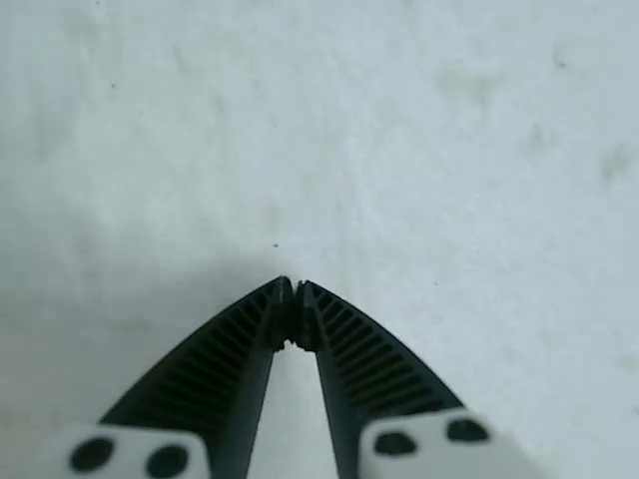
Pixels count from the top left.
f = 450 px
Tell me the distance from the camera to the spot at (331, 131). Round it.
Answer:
around 14 cm
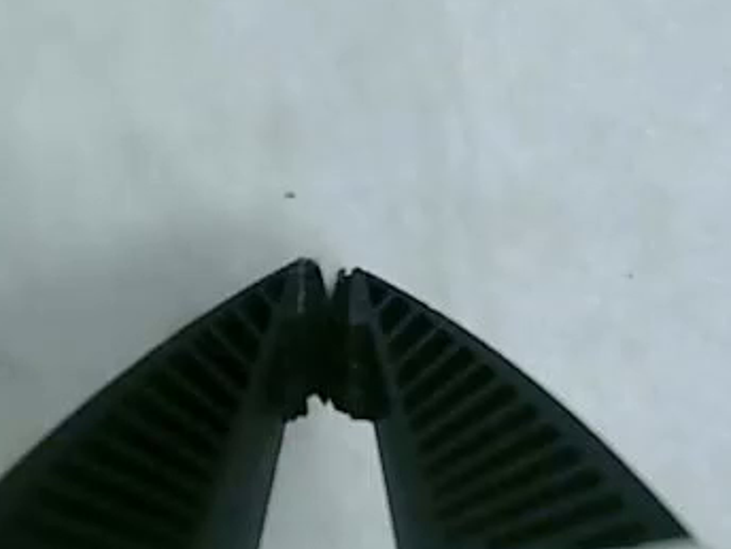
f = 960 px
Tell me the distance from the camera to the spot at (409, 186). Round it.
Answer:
around 13 cm
